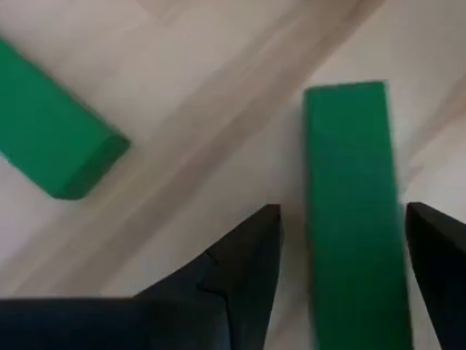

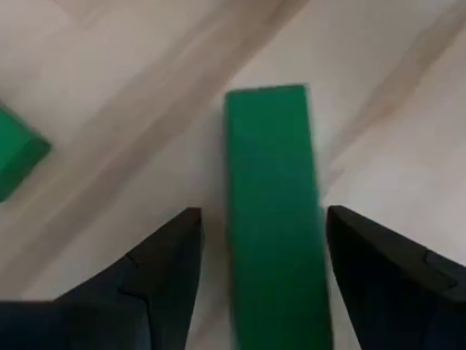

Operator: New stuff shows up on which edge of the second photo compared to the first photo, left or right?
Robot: right
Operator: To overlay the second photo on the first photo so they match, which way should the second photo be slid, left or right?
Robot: right
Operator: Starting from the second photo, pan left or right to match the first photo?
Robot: left
